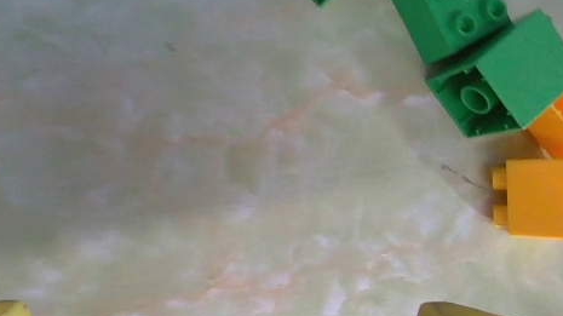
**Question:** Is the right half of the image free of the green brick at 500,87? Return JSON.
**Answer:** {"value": "no"}

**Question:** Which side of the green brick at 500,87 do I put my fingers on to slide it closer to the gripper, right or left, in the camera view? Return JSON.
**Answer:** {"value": "right"}

